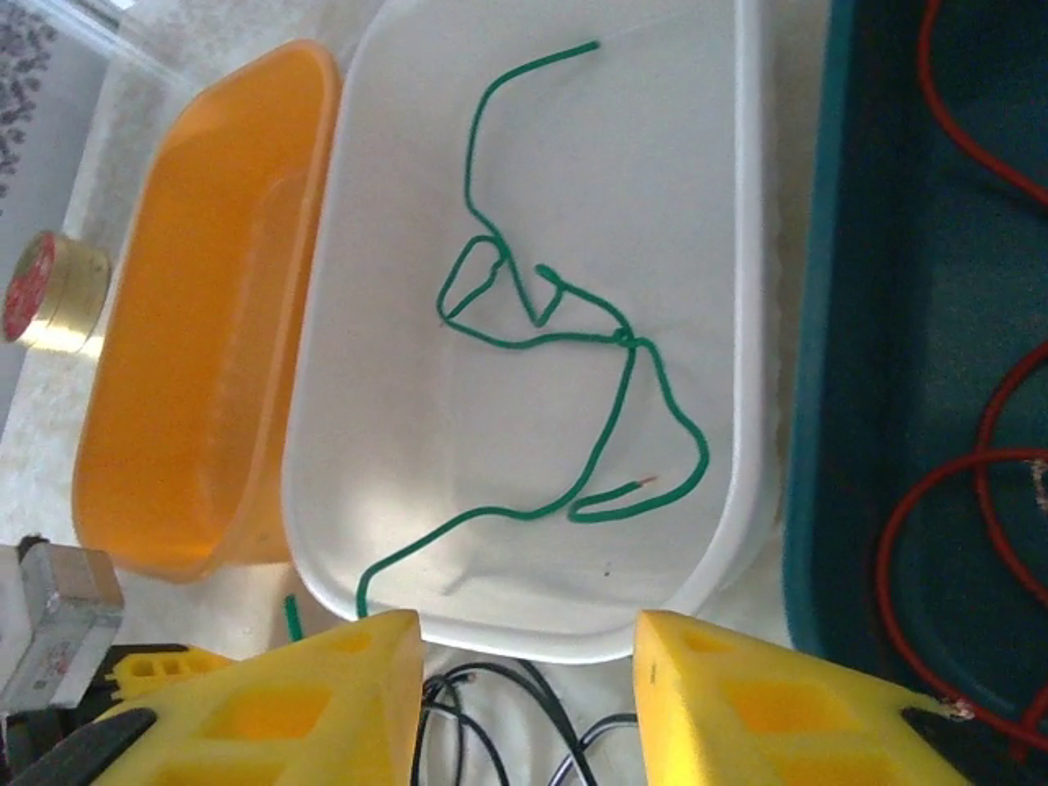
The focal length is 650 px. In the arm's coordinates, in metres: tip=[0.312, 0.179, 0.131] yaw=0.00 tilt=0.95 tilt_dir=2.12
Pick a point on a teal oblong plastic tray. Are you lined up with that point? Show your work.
Teal oblong plastic tray: pixel (926, 279)
Spot straight below the gripper: (765, 624)
Offset right in the image ≈ 0.056 m
Offset up in the image ≈ 0.091 m
Image right, in the arm's axes = (cos(yaw), sin(yaw)) = (cos(0.00), sin(0.00)) = (1.000, 0.000)
Image up, in the arm's axes = (-sin(yaw), cos(yaw)) = (0.000, 1.000)
Move = offset right × image right + offset up × image up = 0.056 × (1.000, 0.000) + 0.091 × (0.000, 1.000) = (0.056, 0.091) m
Goal = tip + move = (0.312, 0.179) + (0.056, 0.091) = (0.368, 0.270) m
Distance to move = √(0.056² + 0.091²) = 0.107 m
Lined up (within 0.02 m)? 0.107 ≥ 0.02, so no
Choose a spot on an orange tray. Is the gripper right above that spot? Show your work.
Orange tray: pixel (176, 482)
Spot straight below the gripper: (765, 624)
Offset right in the image ≈ -0.300 m
Offset up in the image ≈ 0.071 m
Image right, in the arm's axes = (cos(yaw), sin(yaw)) = (cos(0.00), sin(0.00)) = (1.000, 0.000)
Image up, in the arm's axes = (-sin(yaw), cos(yaw)) = (0.000, 1.000)
Move = offset right × image right + offset up × image up = -0.300 × (1.000, 0.000) + 0.071 × (0.000, 1.000) = (-0.300, 0.071) m
Goal = tip + move = (0.312, 0.179) + (-0.300, 0.071) = (0.012, 0.250) m
Distance to move = √((-0.300)² + 0.071²) = 0.308 m
Lined up (within 0.02 m)? 0.308 ≥ 0.02, so no
